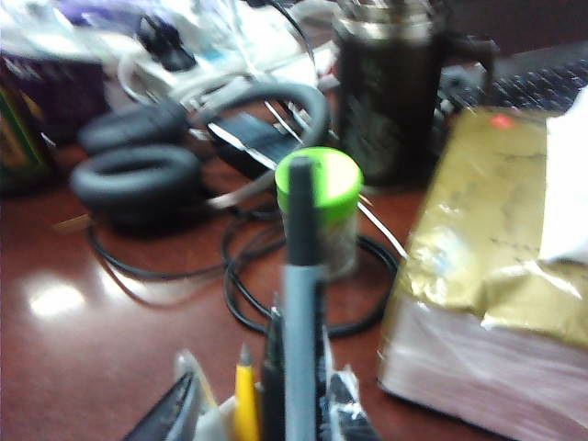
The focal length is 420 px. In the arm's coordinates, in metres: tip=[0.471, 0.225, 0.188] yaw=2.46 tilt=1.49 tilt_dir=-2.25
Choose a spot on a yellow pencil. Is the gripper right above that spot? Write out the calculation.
Yellow pencil: at (243, 395)
Spot straight below the gripper: (275, 438)
Gap right in the image ≈ -0.008 m
Gap up in the image ≈ 0.009 m
Image right, in the arm's axes = (cos(yaw), sin(yaw)) = (cos(2.46), sin(2.46)) = (-0.777, 0.630)
Image up, in the arm's axes = (-sin(yaw), cos(yaw)) = (-0.630, -0.777)
Move = gap right × image right + gap up × image up = -0.008 × (-0.777, 0.630) + 0.009 × (-0.630, -0.777) = (0.001, -0.012) m
Target = tip + move = (0.471, 0.225) + (0.001, -0.012) = (0.472, 0.213) m
Length of the move = √(0.001² + (-0.012)²) = 0.012 m
Lined up (within 0.02 m)? 0.012 < 0.02, so yes
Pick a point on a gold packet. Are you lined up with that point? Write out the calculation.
Gold packet: at (487, 211)
Spot straight below the gripper: (275, 438)
Gap right in the image ≈ 0.091 m
Gap up in the image ≈ 0.106 m
Image right, in the arm's axes = (cos(yaw), sin(yaw)) = (cos(2.46), sin(2.46)) = (-0.777, 0.630)
Image up, in the arm's axes = (-sin(yaw), cos(yaw)) = (-0.630, -0.777)
Move = gap right × image right + gap up × image up = 0.091 × (-0.777, 0.630) + 0.106 × (-0.630, -0.777) = (-0.137, -0.025) m
Target = tip + move = (0.471, 0.225) + (-0.137, -0.025) = (0.334, 0.200) m
Length of the move = √((-0.137)² + (-0.025)²) = 0.139 m
Lined up (within 0.02 m)? 0.139 ≥ 0.02, so no
